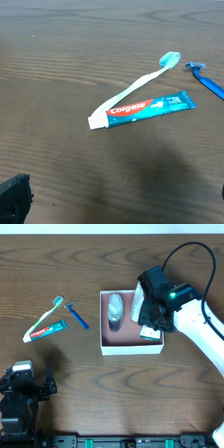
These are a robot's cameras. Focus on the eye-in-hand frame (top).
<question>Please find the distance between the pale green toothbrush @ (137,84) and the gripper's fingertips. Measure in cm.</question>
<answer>22.8</answer>
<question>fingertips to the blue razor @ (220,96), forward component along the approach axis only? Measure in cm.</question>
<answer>19.9</answer>
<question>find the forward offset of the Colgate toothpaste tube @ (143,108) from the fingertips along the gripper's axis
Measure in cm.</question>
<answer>17.1</answer>
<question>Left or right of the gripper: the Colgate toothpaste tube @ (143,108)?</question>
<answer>right</answer>
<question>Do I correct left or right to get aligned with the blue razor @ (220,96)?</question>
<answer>right</answer>
